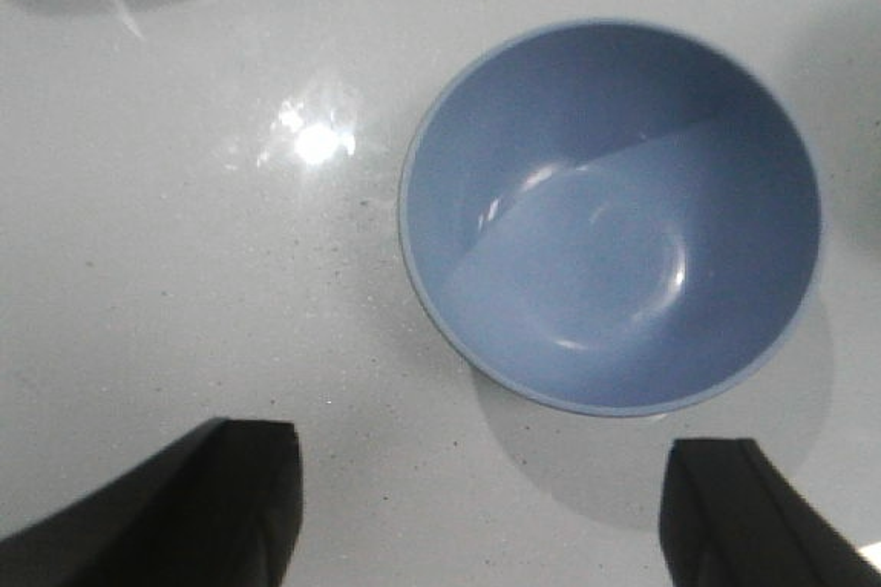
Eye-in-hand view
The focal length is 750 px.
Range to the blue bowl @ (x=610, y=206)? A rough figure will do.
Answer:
30 cm.
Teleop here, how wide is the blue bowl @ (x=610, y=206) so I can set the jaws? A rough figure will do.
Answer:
The blue bowl @ (x=610, y=206): about 13 cm.
